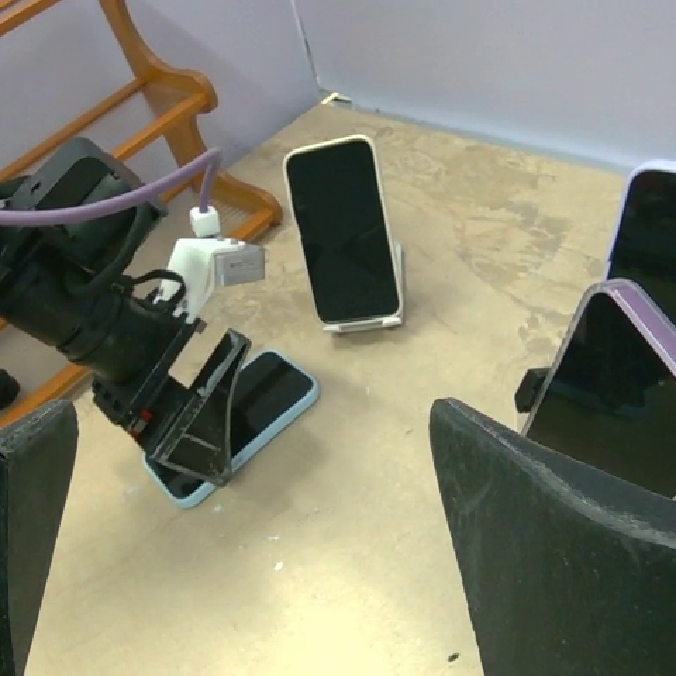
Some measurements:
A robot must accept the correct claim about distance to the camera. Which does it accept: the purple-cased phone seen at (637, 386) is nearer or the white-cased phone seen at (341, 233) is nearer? the purple-cased phone is nearer
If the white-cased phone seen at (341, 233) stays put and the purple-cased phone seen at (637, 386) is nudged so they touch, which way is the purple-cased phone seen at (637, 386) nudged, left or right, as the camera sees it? left
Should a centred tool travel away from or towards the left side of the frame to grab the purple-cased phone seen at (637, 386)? away from
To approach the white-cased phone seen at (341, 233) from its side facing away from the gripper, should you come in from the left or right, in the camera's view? right
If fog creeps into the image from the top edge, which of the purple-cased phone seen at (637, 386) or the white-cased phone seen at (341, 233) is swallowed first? the white-cased phone
